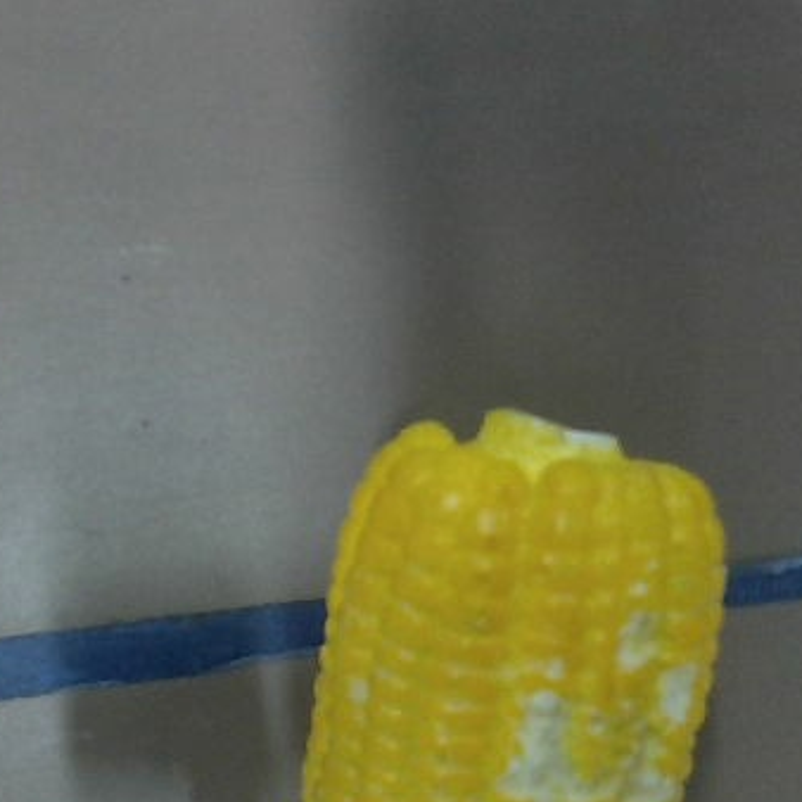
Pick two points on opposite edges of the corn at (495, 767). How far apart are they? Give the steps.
True size ≈ 4.9 cm
Endpoints: (308, 740), (679, 795)
Apparent size = sqrt((679 - 308)^2 + (795 - 740)^2) = 375 px
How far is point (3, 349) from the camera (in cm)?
16.7
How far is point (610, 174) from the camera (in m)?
0.166
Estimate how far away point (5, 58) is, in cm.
16.0
